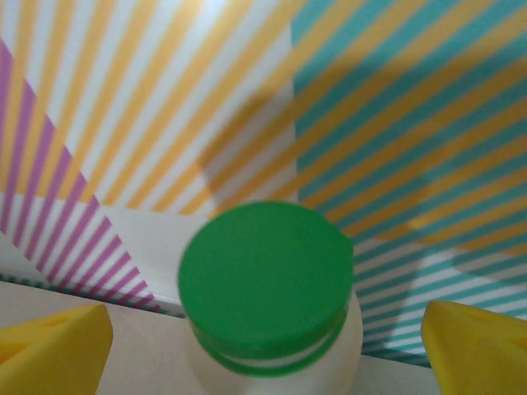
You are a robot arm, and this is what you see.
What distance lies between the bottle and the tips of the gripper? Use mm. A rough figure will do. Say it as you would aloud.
twenty-nine millimetres
